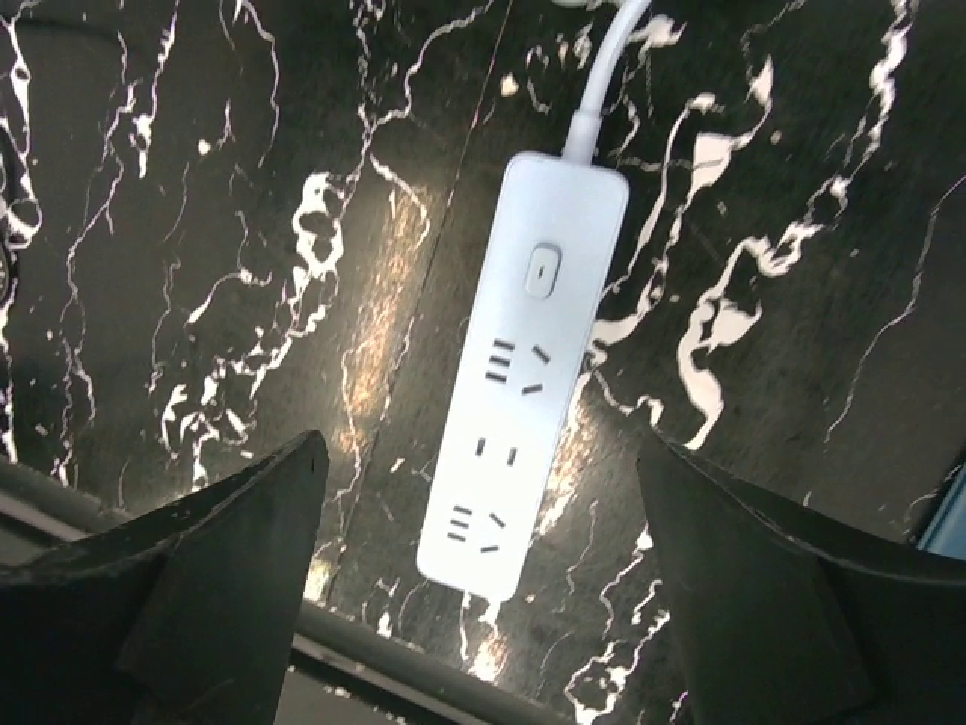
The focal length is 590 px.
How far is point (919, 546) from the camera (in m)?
0.23
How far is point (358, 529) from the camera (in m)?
0.28
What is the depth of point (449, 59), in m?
0.23
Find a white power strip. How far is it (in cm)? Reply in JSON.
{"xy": [562, 207], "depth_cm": 20.3}
